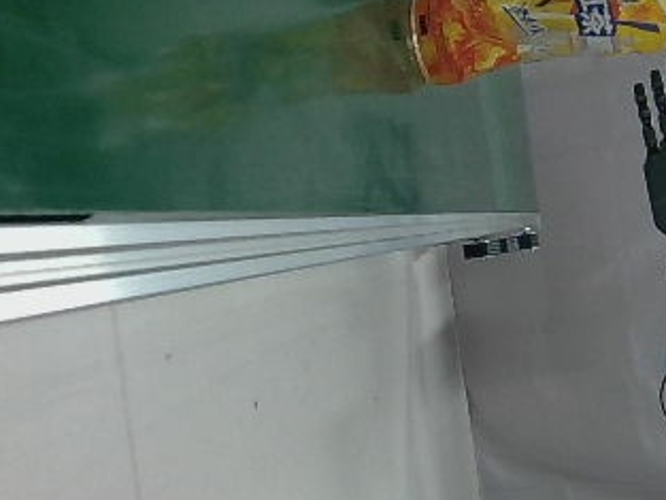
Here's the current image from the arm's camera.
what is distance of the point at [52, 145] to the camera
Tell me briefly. About 21.0 cm from the camera.
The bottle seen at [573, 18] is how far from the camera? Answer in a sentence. It's about 64.0 cm away.
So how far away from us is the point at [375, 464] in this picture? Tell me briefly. 113.4 cm or so.
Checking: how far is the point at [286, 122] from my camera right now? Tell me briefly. Around 36.3 cm.
